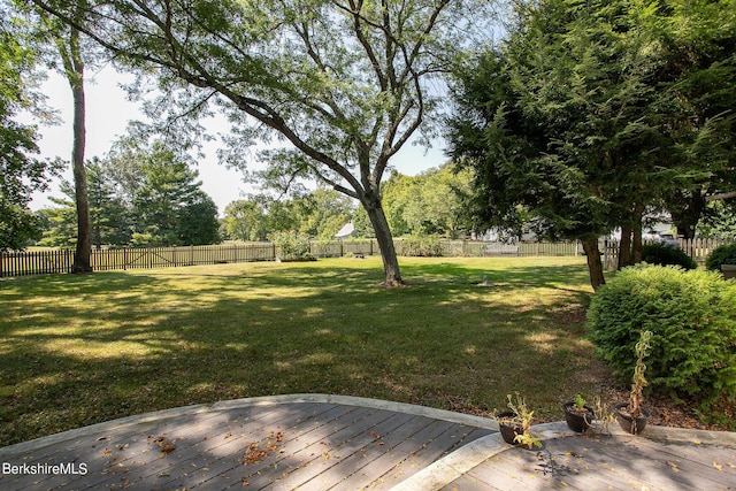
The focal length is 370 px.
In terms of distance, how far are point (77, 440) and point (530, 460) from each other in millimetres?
2973

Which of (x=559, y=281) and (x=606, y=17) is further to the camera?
(x=559, y=281)

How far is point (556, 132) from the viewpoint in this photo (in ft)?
16.9

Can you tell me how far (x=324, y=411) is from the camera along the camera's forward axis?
293cm

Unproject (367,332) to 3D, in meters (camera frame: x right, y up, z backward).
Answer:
(-0.01, -1.31, -5.54)

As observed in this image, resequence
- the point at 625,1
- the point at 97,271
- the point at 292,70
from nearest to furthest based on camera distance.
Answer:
the point at 625,1
the point at 292,70
the point at 97,271

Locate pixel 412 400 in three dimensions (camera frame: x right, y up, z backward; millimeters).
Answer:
(391, -1372, -3262)

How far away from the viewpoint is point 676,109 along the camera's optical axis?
15.1ft

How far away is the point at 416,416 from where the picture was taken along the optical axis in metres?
2.81

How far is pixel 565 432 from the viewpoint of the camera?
2.48 metres

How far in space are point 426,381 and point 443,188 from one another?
30.6 m

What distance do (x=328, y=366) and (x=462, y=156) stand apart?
14.2 feet

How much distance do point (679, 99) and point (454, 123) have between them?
2.91 metres

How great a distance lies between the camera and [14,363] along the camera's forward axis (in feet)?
13.6

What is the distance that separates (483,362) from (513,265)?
13783 millimetres

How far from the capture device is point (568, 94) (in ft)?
15.2

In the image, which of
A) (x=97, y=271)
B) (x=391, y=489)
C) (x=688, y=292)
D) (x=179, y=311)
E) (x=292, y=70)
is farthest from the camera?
(x=97, y=271)

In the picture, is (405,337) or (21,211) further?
(21,211)

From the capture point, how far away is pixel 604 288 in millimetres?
3627

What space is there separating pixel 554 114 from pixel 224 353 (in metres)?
5.28

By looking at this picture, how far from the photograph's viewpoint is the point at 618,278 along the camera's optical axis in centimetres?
354

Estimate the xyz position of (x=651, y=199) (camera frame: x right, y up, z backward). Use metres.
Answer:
(3.74, 0.61, -4.87)

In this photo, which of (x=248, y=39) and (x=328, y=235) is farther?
(x=328, y=235)
